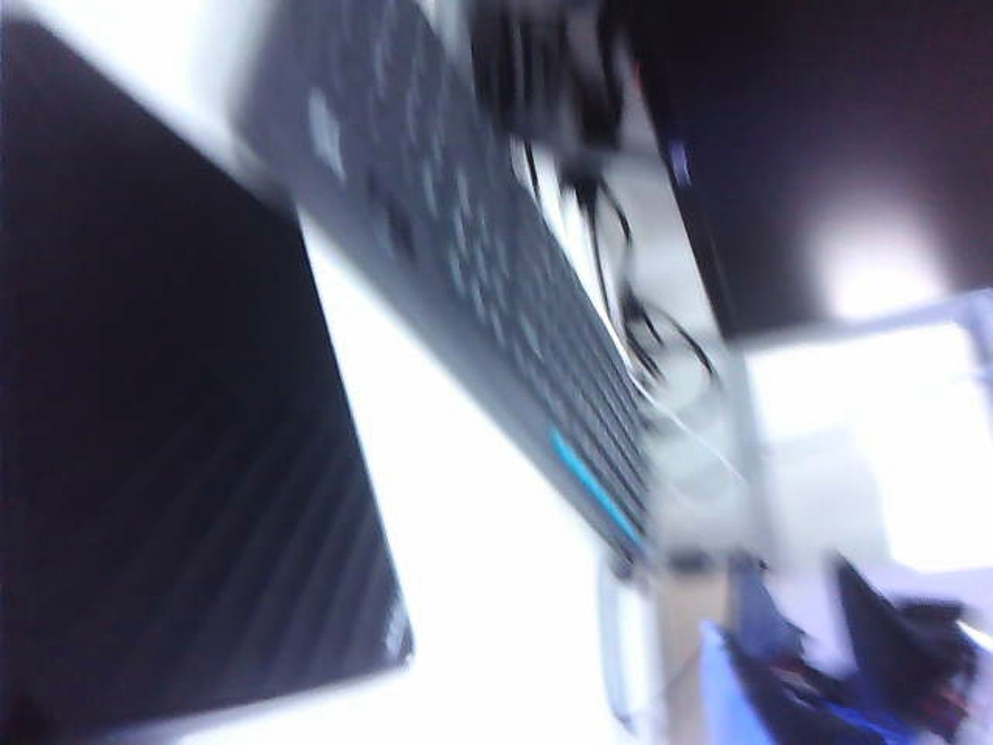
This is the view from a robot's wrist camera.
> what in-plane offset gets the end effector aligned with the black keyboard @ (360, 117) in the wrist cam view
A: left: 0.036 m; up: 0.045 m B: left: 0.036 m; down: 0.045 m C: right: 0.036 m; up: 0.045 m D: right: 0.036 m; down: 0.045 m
A
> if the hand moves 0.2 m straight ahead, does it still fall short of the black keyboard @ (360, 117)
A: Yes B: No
B
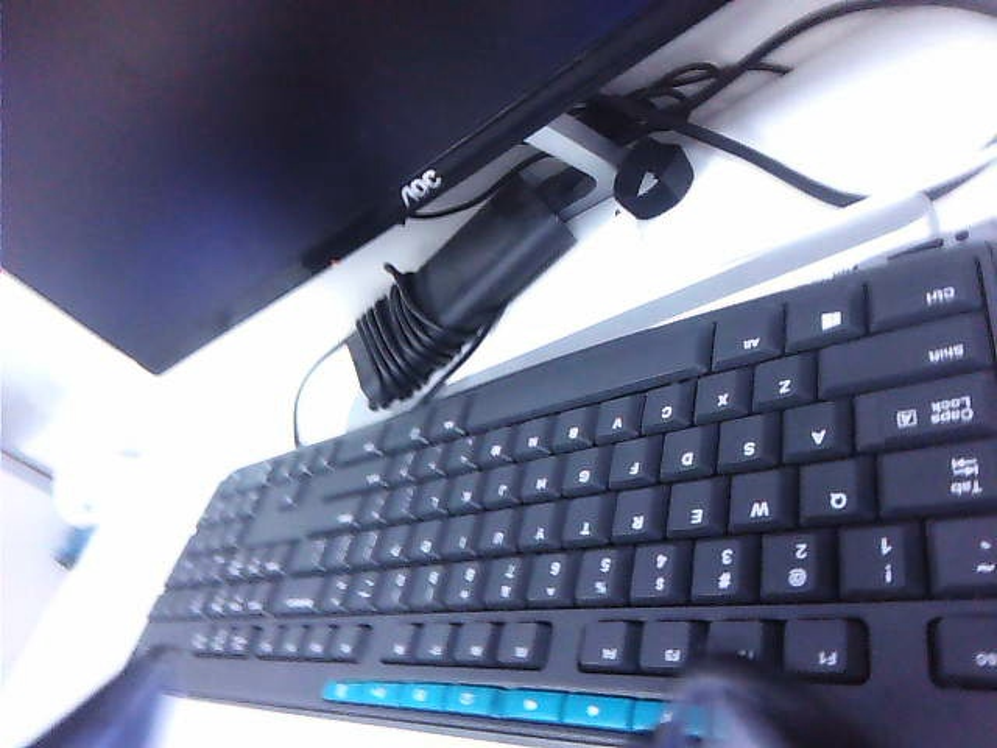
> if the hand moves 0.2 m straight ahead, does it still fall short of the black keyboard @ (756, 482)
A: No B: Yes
A
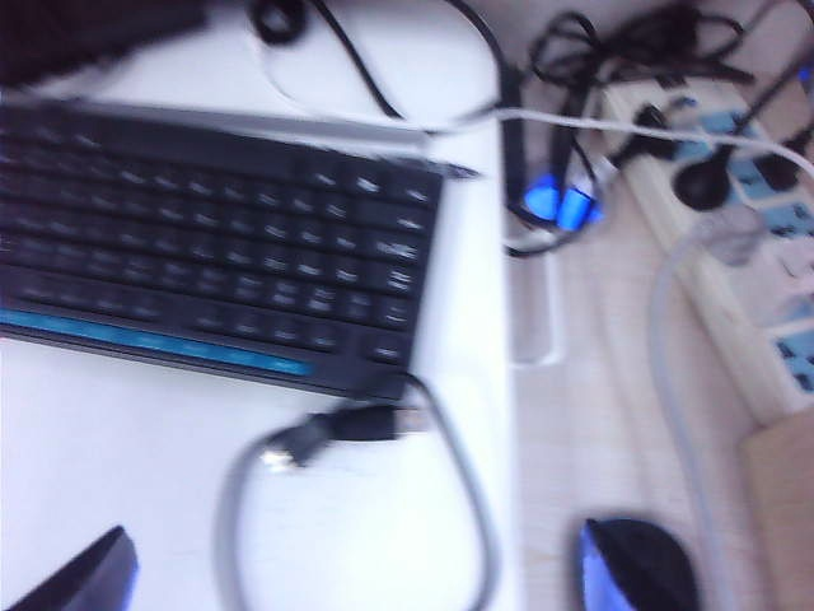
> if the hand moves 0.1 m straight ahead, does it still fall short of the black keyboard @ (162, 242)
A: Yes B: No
A
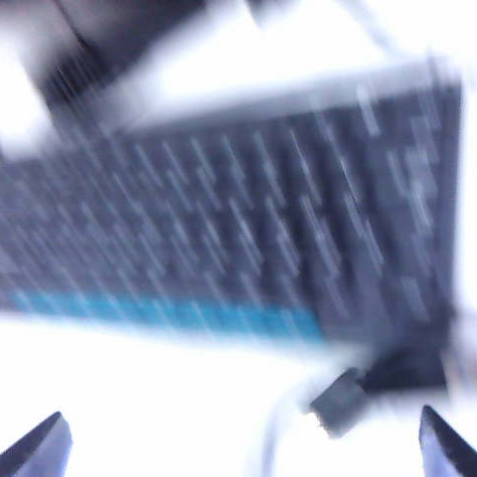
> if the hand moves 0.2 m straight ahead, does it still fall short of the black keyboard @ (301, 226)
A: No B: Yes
A
